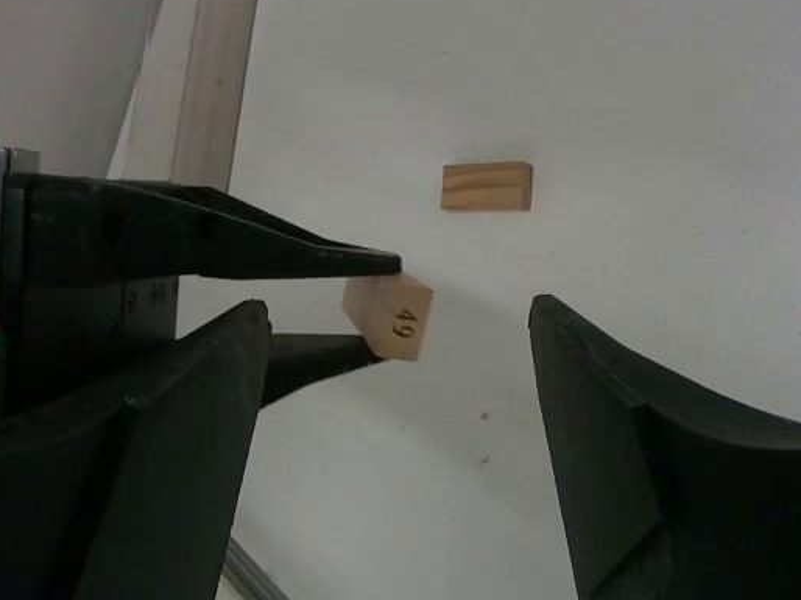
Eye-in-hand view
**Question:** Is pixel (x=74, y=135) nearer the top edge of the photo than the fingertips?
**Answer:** Yes.

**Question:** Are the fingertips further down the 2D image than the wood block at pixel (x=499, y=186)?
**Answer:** Yes.

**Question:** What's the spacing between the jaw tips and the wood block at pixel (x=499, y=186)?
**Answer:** 0.249 m.

